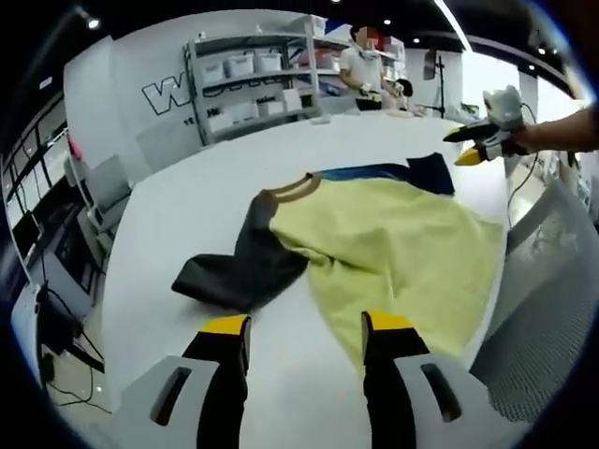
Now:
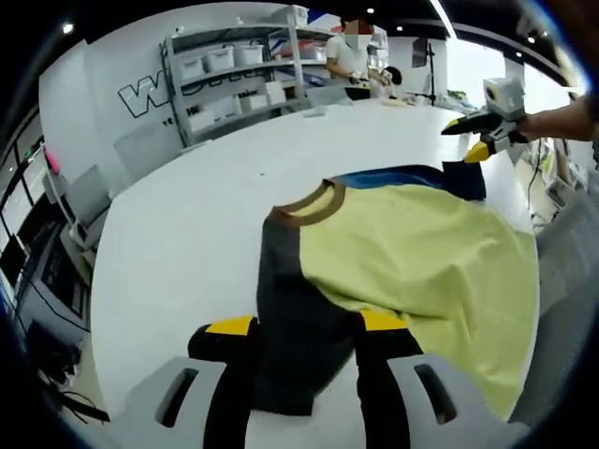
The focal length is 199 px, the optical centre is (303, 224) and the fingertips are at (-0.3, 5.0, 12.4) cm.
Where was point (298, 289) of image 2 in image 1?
[263, 237]
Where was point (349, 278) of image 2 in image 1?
[301, 232]
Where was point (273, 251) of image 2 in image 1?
[254, 215]
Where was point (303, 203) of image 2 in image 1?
[287, 188]
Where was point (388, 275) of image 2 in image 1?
[331, 233]
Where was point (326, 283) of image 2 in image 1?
[283, 234]
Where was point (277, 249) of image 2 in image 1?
[257, 214]
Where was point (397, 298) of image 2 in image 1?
[332, 248]
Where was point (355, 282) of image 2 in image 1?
[304, 235]
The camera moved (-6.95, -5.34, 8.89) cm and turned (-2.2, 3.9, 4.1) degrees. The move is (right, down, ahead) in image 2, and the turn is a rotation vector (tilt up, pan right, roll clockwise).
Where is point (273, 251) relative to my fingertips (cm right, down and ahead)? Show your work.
In image 1: (254, 215)
Lens distortion: small
With the camera's turn undone = (254, 215) rotated by (2.2, -3.9, -4.1) degrees = (238, 211)
Shift in y = 211 - 251 = -40 px
Pixels from centre = 211 - 224 = -13 px
Depth = (focal length * move down - pixels from centre * move ahead) / shift = (199 * (-5.34) - (-13) * 8.89) / (-40) = (-1062.66 - (-115.57)) / (-40) = -947.09 / (-40) = 23.7 cm
Right of the camera = (x - centre x) * depth / focal length = (273 - 303) * 23.7 / 199 = -3.6 cm
Down from the camera = (y - centre y) * depth / focal length = (251 - 224) * 23.7 / 199 = 3.2 cm
Offset = (right, down, depth) - fingertips = (-3.6, 3.2, 23.7) - (-0.3, 5.0, 12.4) = (-3.3, -1.8, 11.3) cm
Would the fingertips close on that exact spot? no
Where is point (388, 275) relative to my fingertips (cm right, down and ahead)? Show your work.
In image 1: (331, 233)
Lens distortion: too large to triangulate
Depth ≈ 18.7 cm
Right of the camera ≈ 8.8 cm
Down from the camera ≈ 5.3 cm
Offset = (right, down, depth) - fingertips = (8.8, 5.3, 18.7) - (-0.3, 5.0, 12.4) = (9.1, 0.3, 6.3) cm
Would the fingertips close on that exact spot? no
